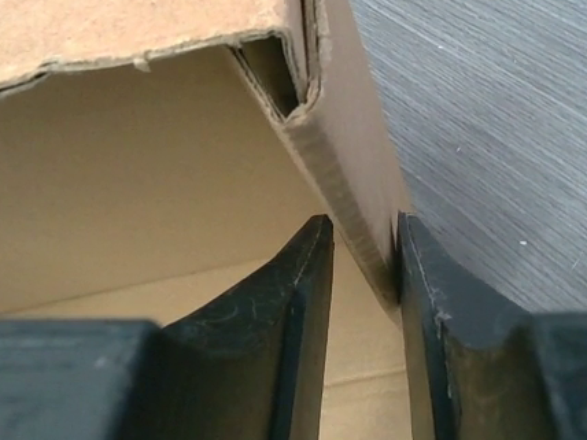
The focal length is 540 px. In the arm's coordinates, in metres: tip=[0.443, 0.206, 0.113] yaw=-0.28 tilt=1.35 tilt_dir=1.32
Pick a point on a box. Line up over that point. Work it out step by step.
Box: pixel (173, 22)
Where the gripper would land: (360, 222)
Gap right in the picture ≈ -0.014 m
Gap up in the picture ≈ 0.001 m
Picture right, in the arm's axes = (cos(yaw), sin(yaw)) = (cos(-0.28), sin(-0.28)) = (0.961, -0.276)
Picture up, in the arm's axes = (-sin(yaw), cos(yaw)) = (0.276, 0.961)
Move = gap right × picture right + gap up × picture up = -0.014 × (0.961, -0.276) + 0.001 × (0.276, 0.961) = (-0.013, 0.005) m
New position = tip + move = (0.443, 0.206) + (-0.013, 0.005) = (0.430, 0.211) m
Length of the move = √((-0.013)² + 0.005²) = 0.014 m
Lined up already (within 0.02 m)? 0.014 < 0.02, so yes
